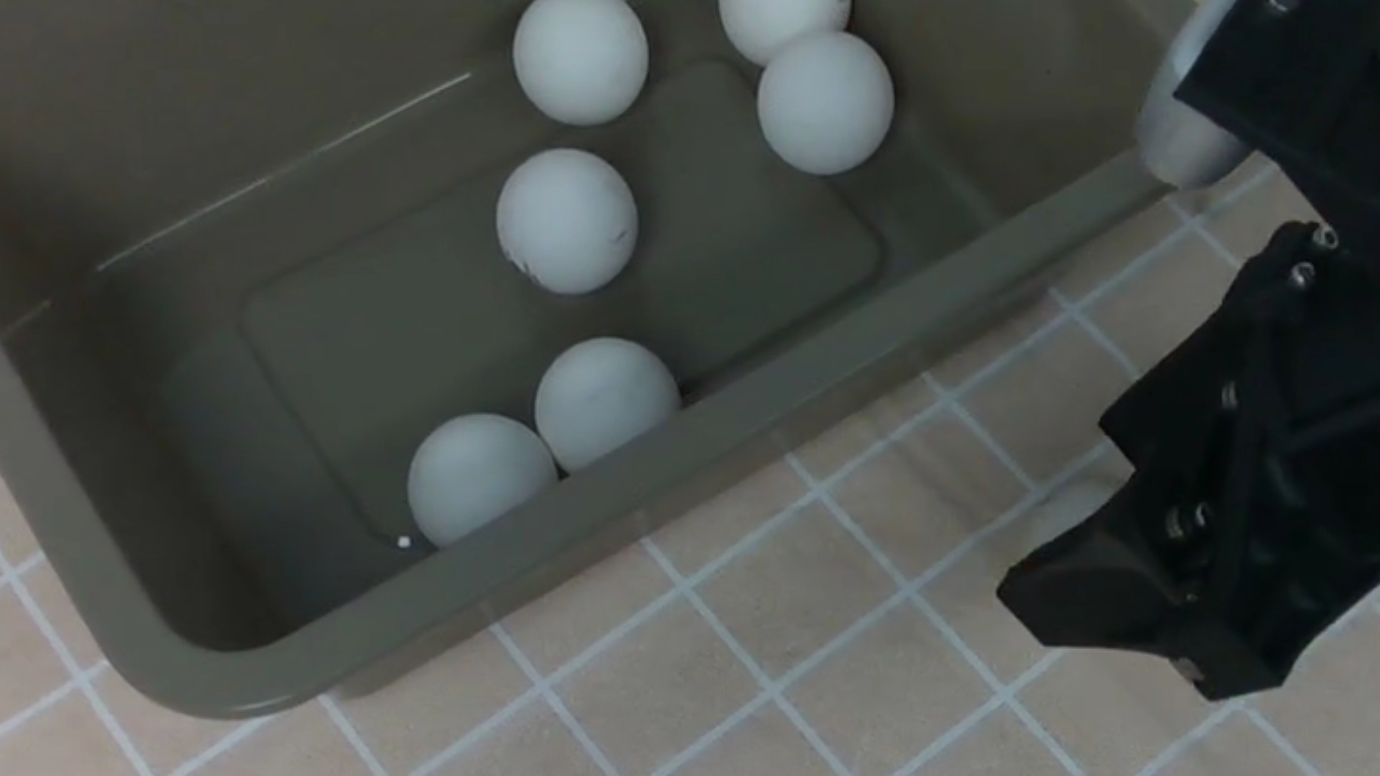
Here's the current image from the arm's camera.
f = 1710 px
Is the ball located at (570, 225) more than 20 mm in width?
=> yes
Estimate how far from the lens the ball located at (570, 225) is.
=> ~47.6 cm
